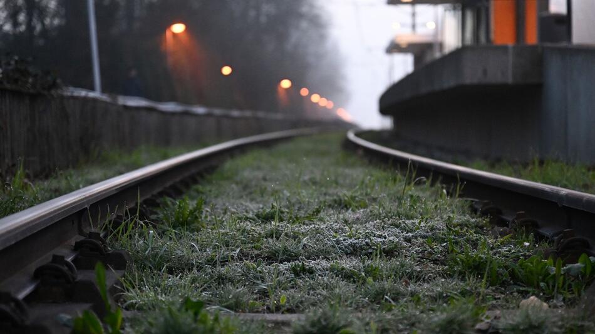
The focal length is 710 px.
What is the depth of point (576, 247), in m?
3.467
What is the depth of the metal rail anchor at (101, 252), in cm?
338.3
